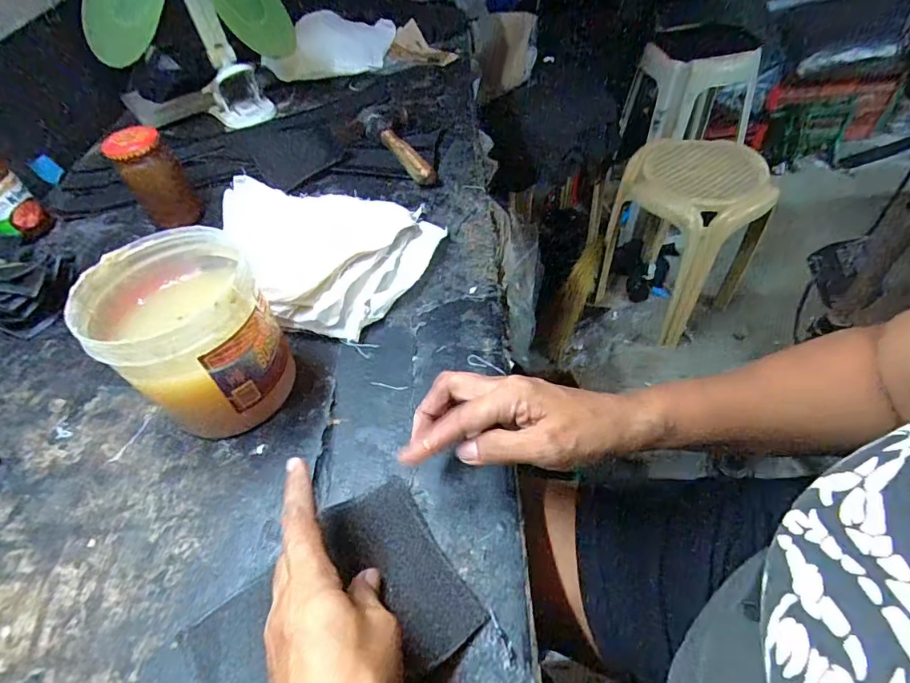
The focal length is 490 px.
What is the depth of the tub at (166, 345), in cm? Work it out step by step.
Opposite edges: (130, 242), (234, 437)
Actual span ≈ 17.6 cm
Span in the image = √((234 - 130)² + (437 - 242)²) = 221 px
Distance from the camera = focal length · actual span / span in the image = 490 · 17.6 / 221 = 39.0 cm
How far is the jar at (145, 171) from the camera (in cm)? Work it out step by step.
Opposite edges: (120, 129), (192, 225)
Actual span ≈ 14.0 cm
Span in the image = √((192 - 120)² + (225 - 129)²) = 120 px
Distance from the camera = focal length · actual span / span in the image = 490 · 14.0 / 120 = 57.2 cm
